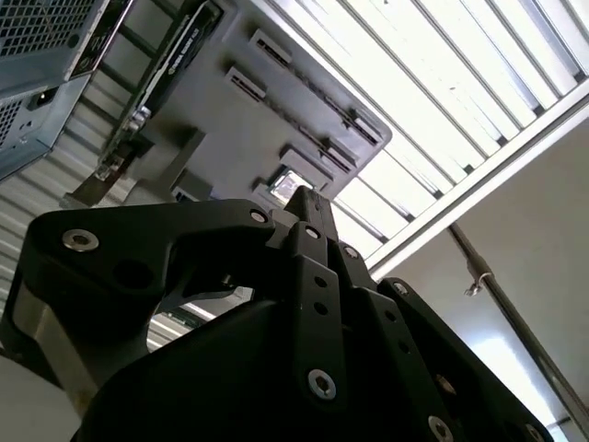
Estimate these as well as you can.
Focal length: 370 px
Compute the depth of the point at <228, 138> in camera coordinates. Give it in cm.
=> 35.2 centimetres
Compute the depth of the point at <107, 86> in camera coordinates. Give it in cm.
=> 33.4 centimetres
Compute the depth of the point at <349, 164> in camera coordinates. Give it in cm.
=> 35.7 centimetres
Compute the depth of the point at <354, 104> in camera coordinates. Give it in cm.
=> 33.4 centimetres
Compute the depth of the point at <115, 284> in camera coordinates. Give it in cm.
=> 6.7 centimetres
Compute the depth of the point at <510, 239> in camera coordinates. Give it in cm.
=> 106.6 centimetres
